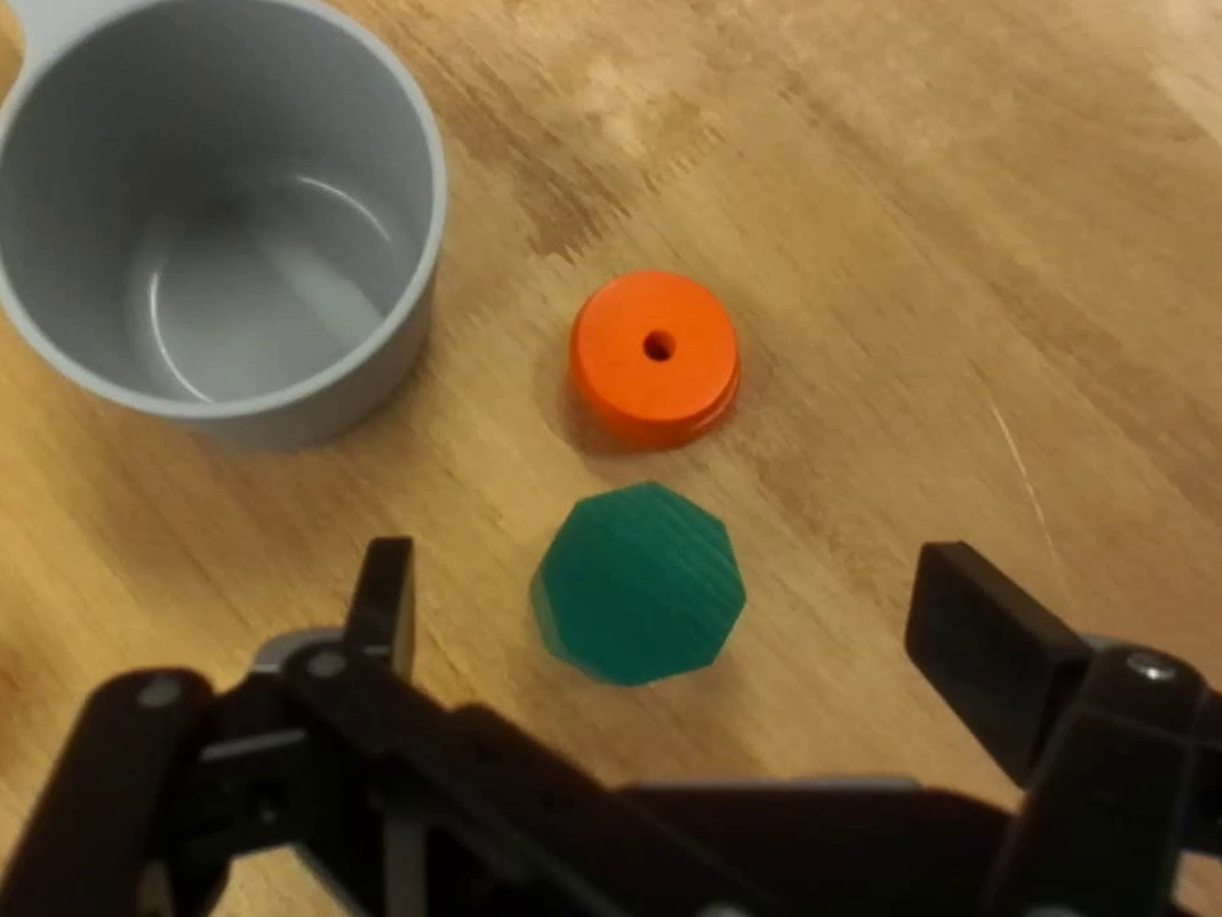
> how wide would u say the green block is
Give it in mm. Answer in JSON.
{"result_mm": 37}
